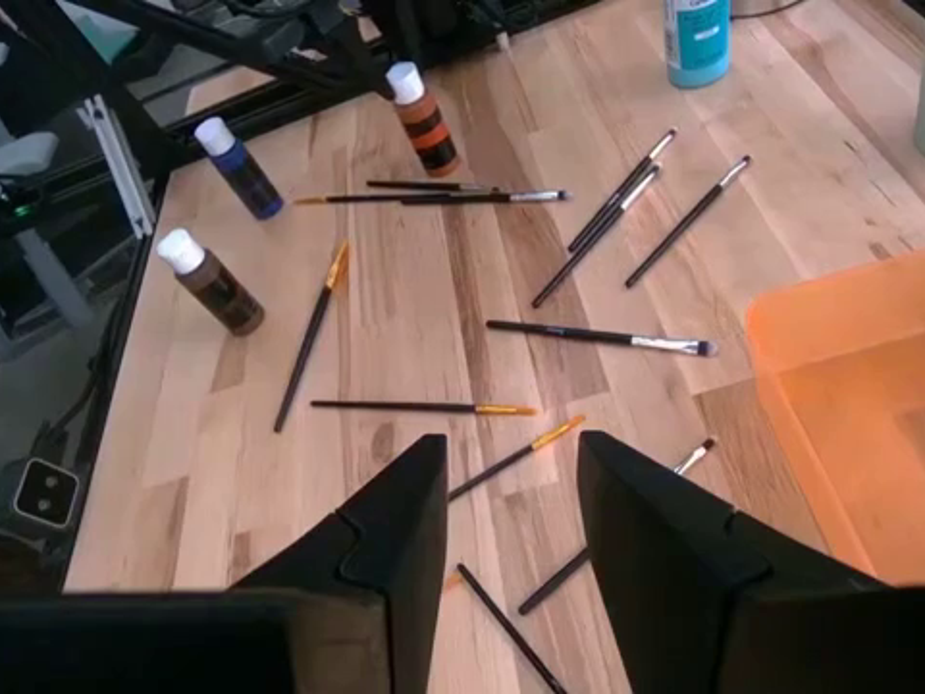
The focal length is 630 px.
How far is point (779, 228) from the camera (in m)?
0.417
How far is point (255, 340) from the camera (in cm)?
51.8
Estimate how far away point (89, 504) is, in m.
0.474
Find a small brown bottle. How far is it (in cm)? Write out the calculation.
Pixel: (205, 276)
Endpoints: (166, 236), (256, 326)
Size in pixels = √((256 - 166)² + (326 - 236)²) = 127 px
Physical size ≈ 10.0 cm
Distance from the camera = focal length · physical size / size in pixels = 630 · 10.0 / 127 = 49.6 cm
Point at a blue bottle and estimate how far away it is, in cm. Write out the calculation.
Pixel: (706, 51)
Endpoints: (665, 44), (729, 44)
Size in pixels = 729 - 665 = 64 px
Physical size ≈ 5.0 cm
Distance from the camera = focal length · physical size / size in pixels = 630 · 5.0 / 64 = 49.2 cm
